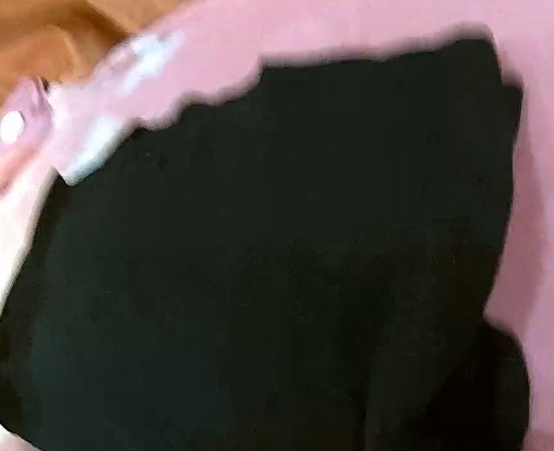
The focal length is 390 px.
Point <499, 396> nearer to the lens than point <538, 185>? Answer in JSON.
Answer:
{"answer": true}
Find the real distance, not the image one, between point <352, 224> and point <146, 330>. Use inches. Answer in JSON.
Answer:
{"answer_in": 5}
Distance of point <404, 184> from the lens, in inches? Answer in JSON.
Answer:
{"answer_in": 6}
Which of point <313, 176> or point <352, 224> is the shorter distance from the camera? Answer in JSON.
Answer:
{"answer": "point <352, 224>"}
